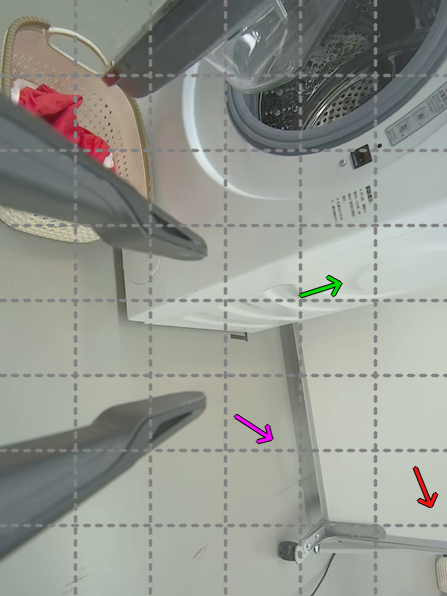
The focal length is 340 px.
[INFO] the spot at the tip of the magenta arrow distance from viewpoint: 100.2 cm.
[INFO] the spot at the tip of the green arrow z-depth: 62.9 cm.
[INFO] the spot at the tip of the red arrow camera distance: 85.0 cm.
